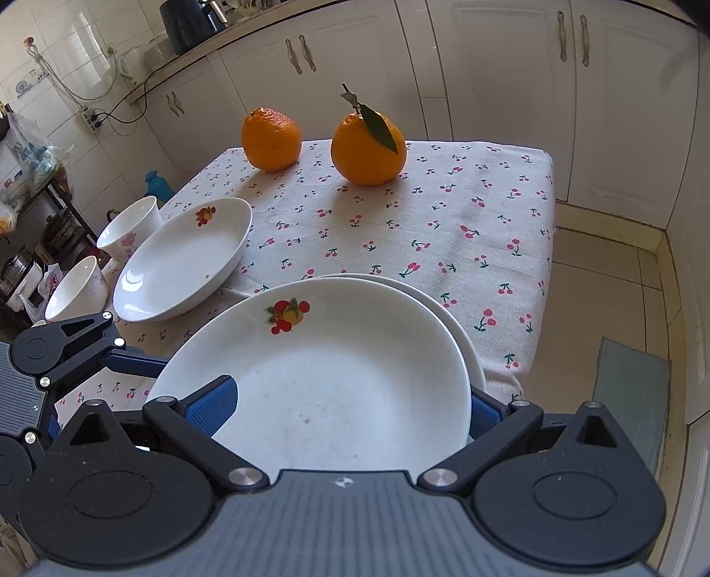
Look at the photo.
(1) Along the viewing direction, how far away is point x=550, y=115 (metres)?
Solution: 0.66 metres
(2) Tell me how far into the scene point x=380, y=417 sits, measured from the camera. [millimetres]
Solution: 144 millimetres
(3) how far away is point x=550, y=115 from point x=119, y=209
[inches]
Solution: 80 inches
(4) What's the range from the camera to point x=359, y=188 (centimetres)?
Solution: 34 centimetres
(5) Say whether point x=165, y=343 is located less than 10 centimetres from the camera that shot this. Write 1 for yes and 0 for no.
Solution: 0
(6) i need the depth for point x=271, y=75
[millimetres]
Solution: 974 millimetres
